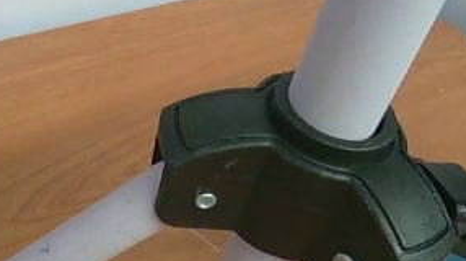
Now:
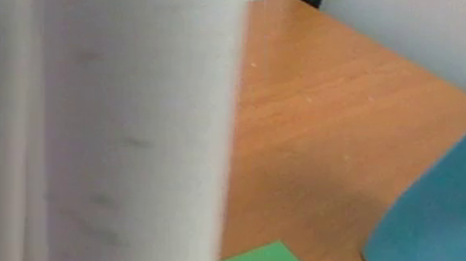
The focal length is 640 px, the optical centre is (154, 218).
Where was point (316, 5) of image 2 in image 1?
out of view
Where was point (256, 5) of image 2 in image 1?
out of view
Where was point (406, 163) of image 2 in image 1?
out of view
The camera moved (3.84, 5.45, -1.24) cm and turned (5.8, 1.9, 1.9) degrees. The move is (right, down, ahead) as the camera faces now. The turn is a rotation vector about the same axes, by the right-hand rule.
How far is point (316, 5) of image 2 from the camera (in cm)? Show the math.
Same point in image 1: out of view, so can't triangulate
Estimated depth ~ 89.0 cm
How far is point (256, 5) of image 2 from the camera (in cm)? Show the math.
Same point in image 1: out of view, so can't triangulate
Estimated depth ~ 82.0 cm
